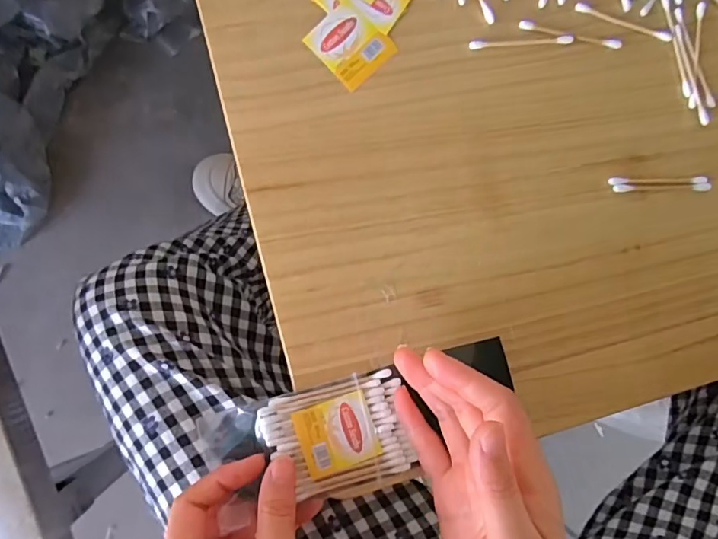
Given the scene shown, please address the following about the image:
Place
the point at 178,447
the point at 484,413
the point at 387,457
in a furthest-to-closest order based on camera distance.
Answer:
the point at 178,447, the point at 387,457, the point at 484,413

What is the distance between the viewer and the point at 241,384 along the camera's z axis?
1.072ft

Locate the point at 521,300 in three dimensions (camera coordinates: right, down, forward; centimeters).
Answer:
(10.3, 2.0, 30.1)

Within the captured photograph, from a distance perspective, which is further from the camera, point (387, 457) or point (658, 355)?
point (658, 355)

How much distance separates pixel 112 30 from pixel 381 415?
803mm

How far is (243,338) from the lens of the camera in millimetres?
377

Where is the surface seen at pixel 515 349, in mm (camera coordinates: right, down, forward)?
(98, 51, 297)

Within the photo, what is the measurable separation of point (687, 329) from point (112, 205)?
777 millimetres

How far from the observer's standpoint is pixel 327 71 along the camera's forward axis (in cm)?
30.2

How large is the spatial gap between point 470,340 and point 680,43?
25.6 centimetres

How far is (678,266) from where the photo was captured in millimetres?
325

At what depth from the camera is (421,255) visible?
296 millimetres

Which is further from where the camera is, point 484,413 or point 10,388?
point 10,388

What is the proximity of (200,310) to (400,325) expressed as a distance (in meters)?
0.154

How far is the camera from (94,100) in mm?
787

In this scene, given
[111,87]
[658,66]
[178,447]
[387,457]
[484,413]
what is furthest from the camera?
[111,87]

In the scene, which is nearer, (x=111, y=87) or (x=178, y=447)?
(x=178, y=447)

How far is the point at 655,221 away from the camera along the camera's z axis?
32.4 centimetres

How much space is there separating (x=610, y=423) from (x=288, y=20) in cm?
87.3

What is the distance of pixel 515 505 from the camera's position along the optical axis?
199 millimetres

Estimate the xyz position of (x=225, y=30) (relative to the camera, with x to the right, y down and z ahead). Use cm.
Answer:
(-7.7, -13.8, 29.5)

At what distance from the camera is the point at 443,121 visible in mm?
308

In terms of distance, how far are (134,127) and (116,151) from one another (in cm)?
4.7
